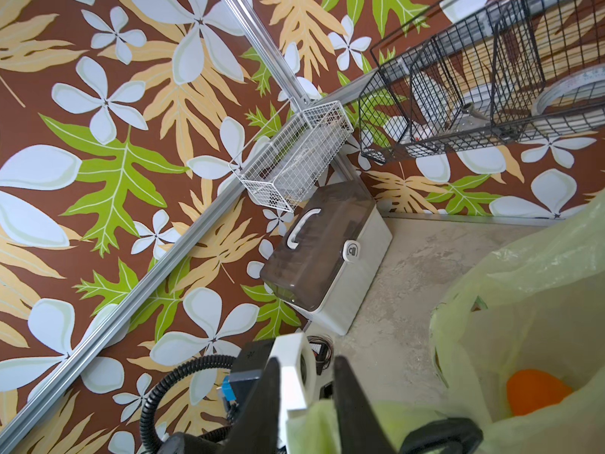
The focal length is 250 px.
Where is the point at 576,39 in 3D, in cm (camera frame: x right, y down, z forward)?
(35.4, -22.5, 32.5)

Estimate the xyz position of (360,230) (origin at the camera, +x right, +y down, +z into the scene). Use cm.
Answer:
(14.9, 0.8, 64.7)

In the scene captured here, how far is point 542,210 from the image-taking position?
528 millimetres

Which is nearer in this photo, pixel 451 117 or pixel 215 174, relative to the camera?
pixel 451 117

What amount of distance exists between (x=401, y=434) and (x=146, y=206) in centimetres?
58.4

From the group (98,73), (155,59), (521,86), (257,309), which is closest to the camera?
(521,86)

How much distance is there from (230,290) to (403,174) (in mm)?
557

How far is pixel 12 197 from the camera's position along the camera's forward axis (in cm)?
44.3

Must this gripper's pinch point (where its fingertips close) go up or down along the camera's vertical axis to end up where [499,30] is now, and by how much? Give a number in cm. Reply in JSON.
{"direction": "up", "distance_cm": 29.9}

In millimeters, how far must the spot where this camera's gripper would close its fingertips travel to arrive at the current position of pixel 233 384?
73

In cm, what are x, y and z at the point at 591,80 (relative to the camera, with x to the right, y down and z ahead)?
(34.9, -16.4, 30.3)

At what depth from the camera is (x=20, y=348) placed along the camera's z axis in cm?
46.2

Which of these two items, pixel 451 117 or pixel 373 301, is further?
pixel 373 301

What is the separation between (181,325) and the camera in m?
0.611

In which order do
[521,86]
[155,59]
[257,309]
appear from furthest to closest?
[257,309] → [155,59] → [521,86]

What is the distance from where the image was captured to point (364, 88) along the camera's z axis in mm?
535

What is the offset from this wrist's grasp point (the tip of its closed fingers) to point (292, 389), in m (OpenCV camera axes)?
(-0.007, 0.035, 0.049)

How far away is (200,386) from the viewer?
64.6 centimetres

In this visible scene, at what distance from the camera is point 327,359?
2.063ft

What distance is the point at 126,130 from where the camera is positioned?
522 mm

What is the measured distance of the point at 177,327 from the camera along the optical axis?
1.993 feet

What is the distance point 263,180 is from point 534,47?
1.758ft

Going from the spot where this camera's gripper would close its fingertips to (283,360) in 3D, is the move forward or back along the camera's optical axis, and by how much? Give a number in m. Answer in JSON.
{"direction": "forward", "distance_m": 0.052}

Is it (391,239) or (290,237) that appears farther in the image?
(391,239)

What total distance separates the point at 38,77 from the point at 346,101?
58.8 centimetres

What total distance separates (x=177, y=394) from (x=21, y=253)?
1.382 feet

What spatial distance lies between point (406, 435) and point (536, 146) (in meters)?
0.523
